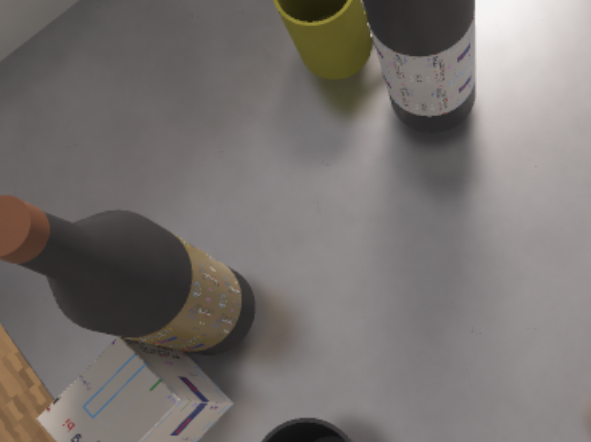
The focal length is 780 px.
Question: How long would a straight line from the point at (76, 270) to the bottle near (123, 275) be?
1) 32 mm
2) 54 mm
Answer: 1)

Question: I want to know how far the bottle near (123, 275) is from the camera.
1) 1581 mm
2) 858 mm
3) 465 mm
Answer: 3)

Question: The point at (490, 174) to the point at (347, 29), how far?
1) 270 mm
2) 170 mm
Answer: 2)

